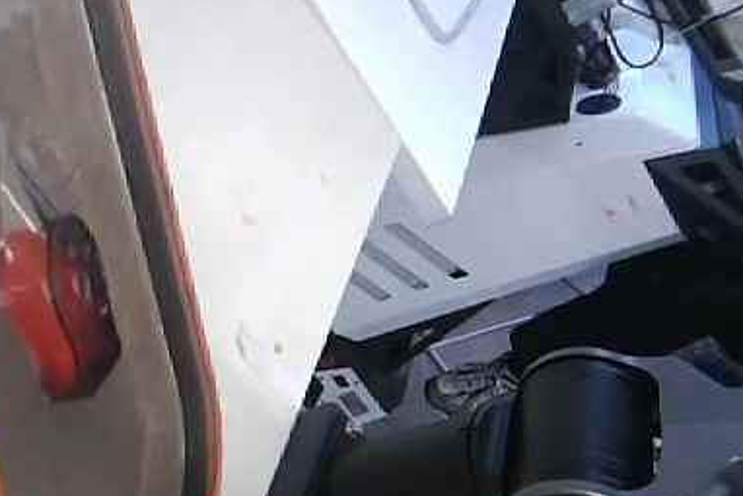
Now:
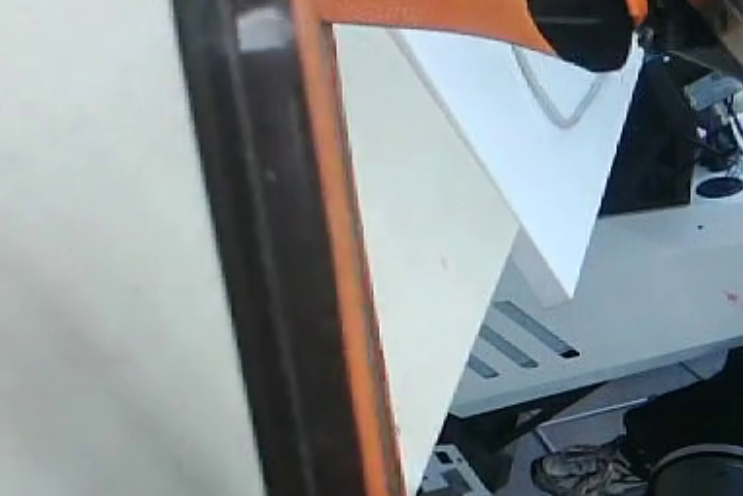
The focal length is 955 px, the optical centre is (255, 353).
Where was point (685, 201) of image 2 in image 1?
[565, 119]
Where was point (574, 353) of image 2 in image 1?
[462, 273]
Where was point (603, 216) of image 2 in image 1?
[486, 135]
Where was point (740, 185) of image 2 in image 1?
[617, 102]
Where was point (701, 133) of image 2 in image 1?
[580, 49]
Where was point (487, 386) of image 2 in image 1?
[380, 308]
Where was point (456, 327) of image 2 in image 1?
[337, 244]
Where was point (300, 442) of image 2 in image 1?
moved
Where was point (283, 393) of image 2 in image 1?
moved
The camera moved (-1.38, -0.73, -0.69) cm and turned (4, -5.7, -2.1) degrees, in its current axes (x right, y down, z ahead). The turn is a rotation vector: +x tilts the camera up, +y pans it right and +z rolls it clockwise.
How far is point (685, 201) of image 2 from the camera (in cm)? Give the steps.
Match in image 1: (565, 119)
Lens distortion: small
Without the rotation = (565, 119) rotated by (-4, 5.7, 2.1) degrees = (676, 195)
Shift in x = 676 - 685 = -9 px, too small to triangulate
Estimated depth: about 140.8 cm
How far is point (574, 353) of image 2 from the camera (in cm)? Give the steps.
Match in image 1: (462, 273)
Lens distortion: small
Without the rotation = (462, 273) rotated by (-4, 5.7, 2.1) degrees = (565, 348)
Shift in x = 565 - 574 = -9 px, too small to triangulate
Estimated depth: about 169.0 cm
